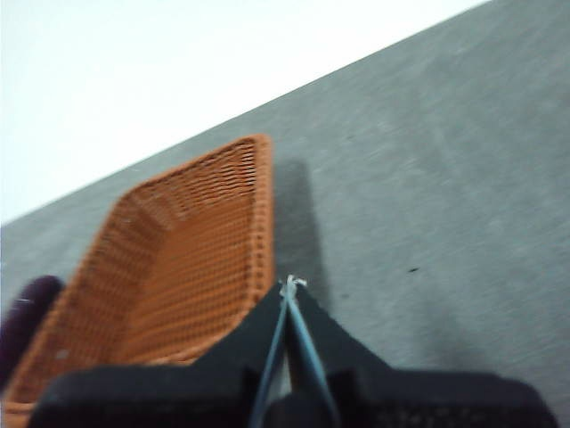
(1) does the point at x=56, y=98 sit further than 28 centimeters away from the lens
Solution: yes
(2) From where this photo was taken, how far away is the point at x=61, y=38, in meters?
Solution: 0.643 meters
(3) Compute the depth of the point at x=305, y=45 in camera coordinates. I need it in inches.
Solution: 26.5 inches
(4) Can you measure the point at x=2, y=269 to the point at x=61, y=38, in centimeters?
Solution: 37.4 centimeters
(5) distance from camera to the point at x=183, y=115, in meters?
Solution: 0.724 meters
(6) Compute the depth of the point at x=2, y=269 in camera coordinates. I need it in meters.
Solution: 0.616 meters
